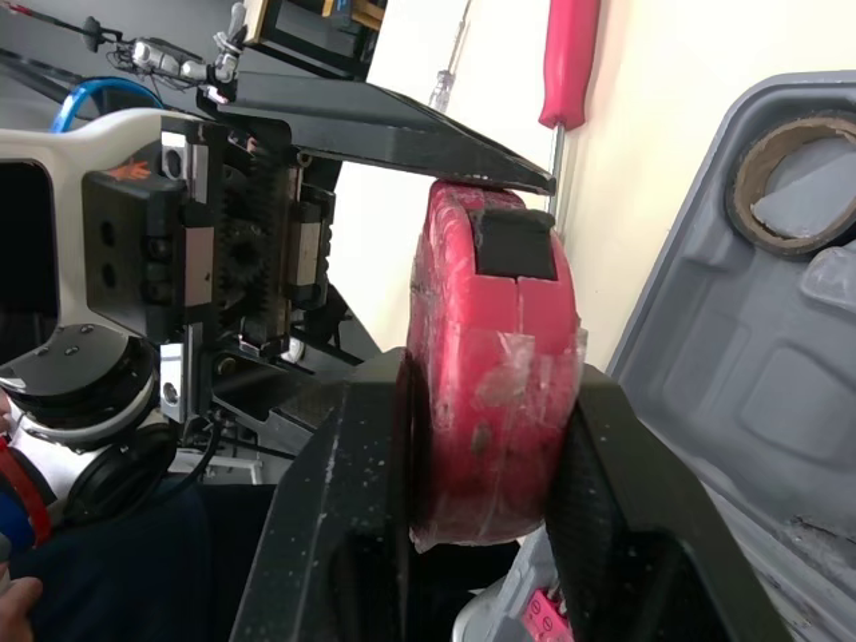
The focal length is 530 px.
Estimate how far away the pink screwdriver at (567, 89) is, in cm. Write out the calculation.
Real size ≈ 2.0 cm
Endpoints: (545, 87), (586, 91)
Size in pixels = √((586 - 545)² + (91 - 87)²) = 41 px
Distance = focal length × real size / size in pixels = 530 × 2.0 / 41 = 25.9 cm
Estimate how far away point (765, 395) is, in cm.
15.2
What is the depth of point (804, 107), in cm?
15.0
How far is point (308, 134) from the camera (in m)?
0.11
